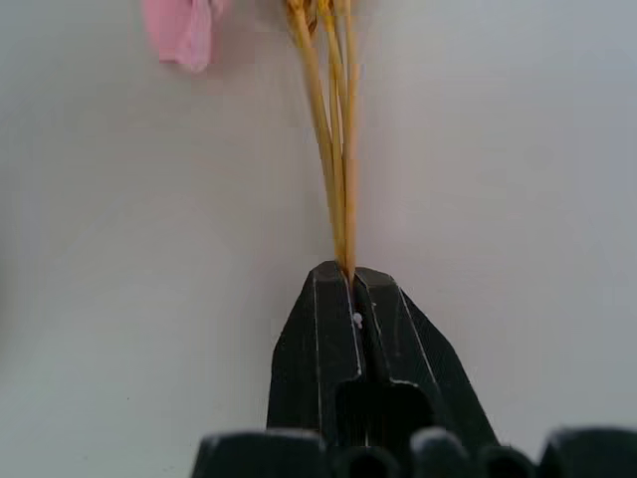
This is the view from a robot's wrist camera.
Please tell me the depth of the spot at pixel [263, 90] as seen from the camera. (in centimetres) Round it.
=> 12 cm
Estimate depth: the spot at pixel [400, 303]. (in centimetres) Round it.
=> 7 cm
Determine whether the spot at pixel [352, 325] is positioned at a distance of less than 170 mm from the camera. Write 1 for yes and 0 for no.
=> 1
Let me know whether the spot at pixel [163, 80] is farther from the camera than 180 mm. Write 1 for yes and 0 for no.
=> 0
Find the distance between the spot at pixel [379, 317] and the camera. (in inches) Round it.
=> 3 in
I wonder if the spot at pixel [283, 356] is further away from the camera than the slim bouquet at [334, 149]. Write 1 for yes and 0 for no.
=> 0
